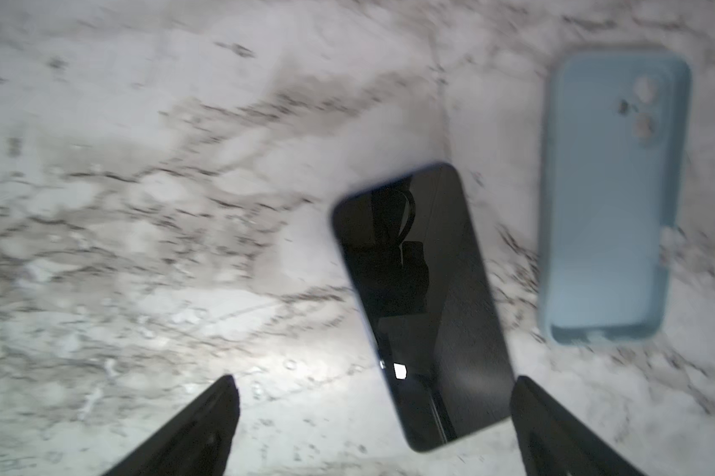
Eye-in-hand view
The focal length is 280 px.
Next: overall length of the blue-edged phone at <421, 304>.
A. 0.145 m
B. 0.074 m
A.
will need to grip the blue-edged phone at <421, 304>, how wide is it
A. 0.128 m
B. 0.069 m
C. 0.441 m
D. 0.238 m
B.
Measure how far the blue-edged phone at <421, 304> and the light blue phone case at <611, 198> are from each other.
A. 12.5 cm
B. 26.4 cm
A.
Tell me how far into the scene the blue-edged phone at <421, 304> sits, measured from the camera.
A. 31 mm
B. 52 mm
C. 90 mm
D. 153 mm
D.
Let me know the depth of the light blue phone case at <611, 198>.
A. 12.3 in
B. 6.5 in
B.
